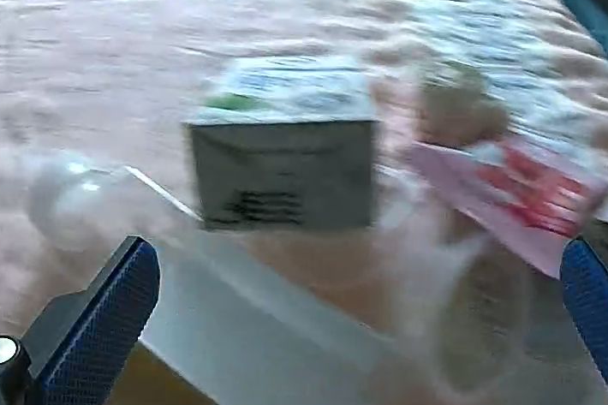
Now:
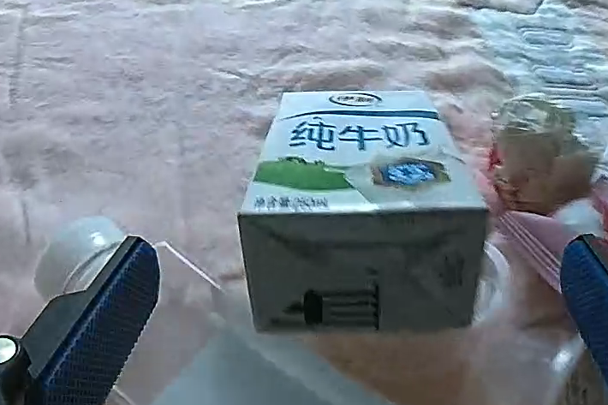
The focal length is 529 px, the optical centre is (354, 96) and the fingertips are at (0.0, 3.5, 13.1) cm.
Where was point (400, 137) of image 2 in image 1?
[321, 81]
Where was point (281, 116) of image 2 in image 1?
[229, 71]
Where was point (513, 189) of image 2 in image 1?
[433, 138]
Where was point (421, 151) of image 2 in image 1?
[337, 90]
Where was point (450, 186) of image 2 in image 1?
[352, 107]
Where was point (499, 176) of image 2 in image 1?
[423, 129]
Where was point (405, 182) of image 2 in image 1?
[318, 106]
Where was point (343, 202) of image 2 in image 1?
[268, 117]
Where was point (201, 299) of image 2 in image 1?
[164, 229]
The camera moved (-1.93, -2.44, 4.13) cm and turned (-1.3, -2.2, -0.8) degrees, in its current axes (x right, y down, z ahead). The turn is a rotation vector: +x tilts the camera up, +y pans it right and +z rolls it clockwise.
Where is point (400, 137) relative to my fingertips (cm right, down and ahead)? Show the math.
In image 1: (321, 81)
Lens distortion: small
With the camera's turn undone = (321, 81) rotated by (1.3, 2.2, 0.8) degrees = (342, 69)
Parallax in y = 69 - 137 = -68 px
Pixels from centre = 69 - 96 = -27 px
Depth = (focal length × move down - pixels from centre × move ahead) / parallax = (529 × (-2.44) - (-27) × 4.13) / (-68) = (-1290.76 - (-111.51)) / (-68) = -1179.25 / (-68) = 17.3 cm
Right of the camera = (x - centre x) × depth / focal length = (400 - 354) × 17.3 / 529 = 1.5 cm
Down from the camera = (y - centre y) × depth / focal length = (137 - 96) × 17.3 / 529 = 1.3 cm
From the fingertips = (right, down, depth) - fingertips = (1.5, 1.3, 17.3) - (0.0, 3.5, 13.1) = (1.5, -2.2, 4.2) cm
Would closing now pinch that exact spot? no
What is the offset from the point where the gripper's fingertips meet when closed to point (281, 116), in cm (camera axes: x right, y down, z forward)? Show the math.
In image 1: (229, 71)
Lens distortion: small
With the camera's turn undone = (229, 71) rotated by (1.3, 2.2, 0.8) degrees = (251, 58)
Parallax in y = 58 - 116 = -58 px
Pixels from centre = 58 - 96 = -38 px
Depth = (focal length × move down - pixels from centre × move ahead) / parallax = (529 × (-2.44) - (-38) × 4.13) / (-58) = (-1290.76 - (-156.94)) / (-58) = -1133.82 / (-58) = 19.5 cm
Right of the camera = (x - centre x) × depth / focal length = (281 - 354) × 19.5 / 529 = -2.7 cm
Down from the camera = (y - centre y) × depth / focal length = (116 - 96) × 19.5 / 529 = 0.7 cm
From the fingertips = (right, down, depth) - fingertips = (-2.7, 0.7, 19.5) - (0.0, 3.5, 13.1) = (-2.7, -2.8, 6.4) cm
Would closing now pinch that exact spot? no
